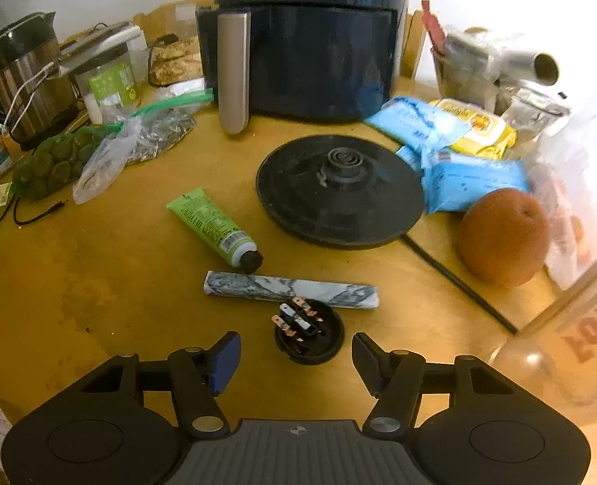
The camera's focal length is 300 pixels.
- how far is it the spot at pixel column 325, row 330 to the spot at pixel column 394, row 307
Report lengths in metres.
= 0.059
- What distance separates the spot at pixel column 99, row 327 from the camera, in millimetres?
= 186
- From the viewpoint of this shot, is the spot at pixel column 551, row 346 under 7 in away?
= Yes.
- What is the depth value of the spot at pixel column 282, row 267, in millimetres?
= 222
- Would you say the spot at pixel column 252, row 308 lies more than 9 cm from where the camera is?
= Yes.
